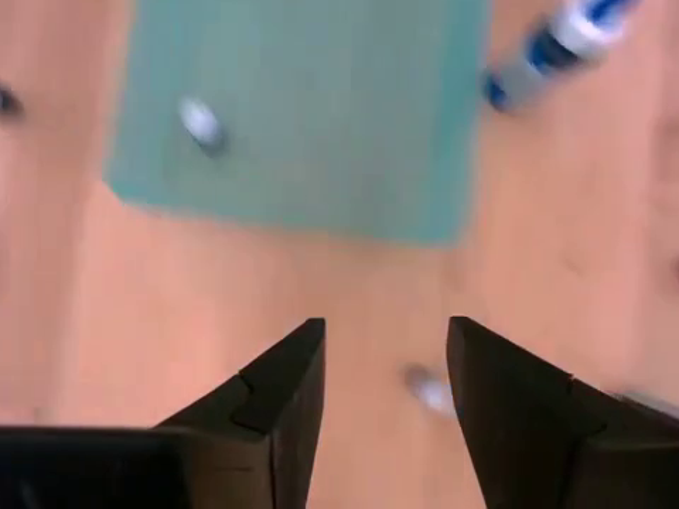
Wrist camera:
### Find the depth of the spot at pixel <633, 365>. (Unit: inches) Number only.
13.0

### Tell me the distance from the viewpoint to the spot at pixel <350, 323>. (Unit: inches) Number only.
11.8

### the depth at the small bottle located at <426, 389> in inches? Number only.
12.1

### If I'm looking through this camera, how far away is the spot at pixel <459, 301> in inches? Number only.
12.3

### Is it more than 20 inches from the camera to the spot at pixel <596, 142>? Reply YES or NO.
NO

### Guess how far the spot at pixel <608, 164> is from the lens. (Unit: inches) Number only.
13.1

